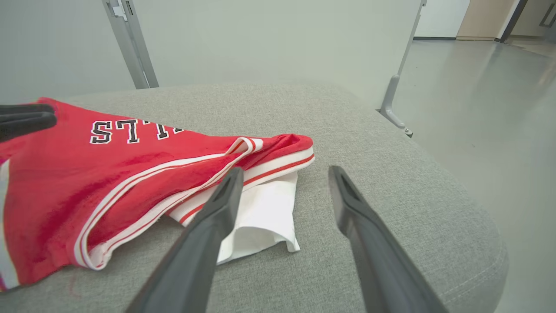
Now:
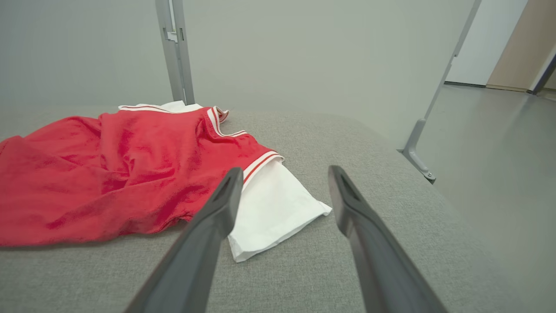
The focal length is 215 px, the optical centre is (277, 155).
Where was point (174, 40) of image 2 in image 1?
[123, 16]
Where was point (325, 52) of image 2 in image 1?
[291, 13]
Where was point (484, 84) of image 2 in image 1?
[454, 36]
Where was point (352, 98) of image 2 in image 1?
[324, 61]
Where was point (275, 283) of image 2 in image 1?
[255, 250]
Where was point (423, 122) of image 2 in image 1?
[397, 79]
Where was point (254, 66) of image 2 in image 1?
[216, 36]
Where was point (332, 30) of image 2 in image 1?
out of view
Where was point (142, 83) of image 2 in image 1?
[96, 70]
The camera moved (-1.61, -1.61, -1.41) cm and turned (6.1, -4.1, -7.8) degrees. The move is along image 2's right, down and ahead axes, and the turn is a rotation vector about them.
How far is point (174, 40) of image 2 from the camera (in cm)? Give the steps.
Match in image 1: (123, 16)
Lens distortion: too large to triangulate
Depth by eye ≈ 68.8 cm
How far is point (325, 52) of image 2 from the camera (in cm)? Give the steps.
Match in image 1: (291, 13)
Lens distortion: small
With the camera's turn undone = (291, 13) rotated by (-6.1, 4.1, 7.8) degrees = (322, 47)
Shift in y = 47 − 52 = -5 px, too small to triangulate
Depth by eye ≈ 75.5 cm
